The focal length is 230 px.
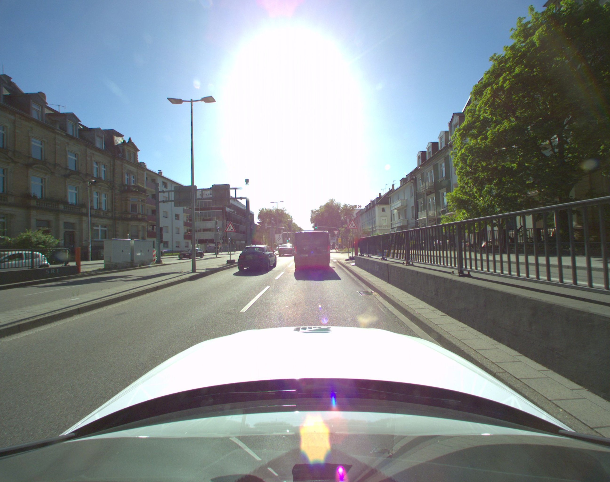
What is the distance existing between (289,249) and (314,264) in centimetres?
1487

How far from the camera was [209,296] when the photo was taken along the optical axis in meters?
6.62

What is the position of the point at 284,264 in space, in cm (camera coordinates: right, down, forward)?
(-179, 174, 1650)

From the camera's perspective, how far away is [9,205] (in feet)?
67.2

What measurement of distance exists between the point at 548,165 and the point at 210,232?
72032 millimetres

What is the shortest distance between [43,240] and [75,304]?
2344cm

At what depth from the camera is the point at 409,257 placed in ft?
21.4

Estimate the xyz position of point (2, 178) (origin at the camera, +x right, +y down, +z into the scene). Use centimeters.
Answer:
(-2770, -540, 2062)

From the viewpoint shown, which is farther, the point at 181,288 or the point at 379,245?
the point at 379,245

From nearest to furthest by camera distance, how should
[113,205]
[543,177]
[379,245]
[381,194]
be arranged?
[379,245]
[543,177]
[113,205]
[381,194]

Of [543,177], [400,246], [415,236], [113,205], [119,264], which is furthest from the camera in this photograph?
[113,205]

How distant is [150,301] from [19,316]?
2.17 metres

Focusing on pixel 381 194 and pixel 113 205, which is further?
pixel 381 194

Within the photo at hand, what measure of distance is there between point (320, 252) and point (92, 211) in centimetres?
3213

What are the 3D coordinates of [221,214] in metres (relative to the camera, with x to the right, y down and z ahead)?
(-26.73, -7.48, 69.82)

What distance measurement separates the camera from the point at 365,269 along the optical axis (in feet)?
34.8

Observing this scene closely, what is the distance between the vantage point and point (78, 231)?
26.7 m

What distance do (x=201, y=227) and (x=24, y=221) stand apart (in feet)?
158

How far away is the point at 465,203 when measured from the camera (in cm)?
1689

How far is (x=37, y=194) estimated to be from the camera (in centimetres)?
2445

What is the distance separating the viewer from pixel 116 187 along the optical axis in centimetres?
3181

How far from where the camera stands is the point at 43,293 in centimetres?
827

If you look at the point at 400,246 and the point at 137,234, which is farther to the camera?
the point at 137,234
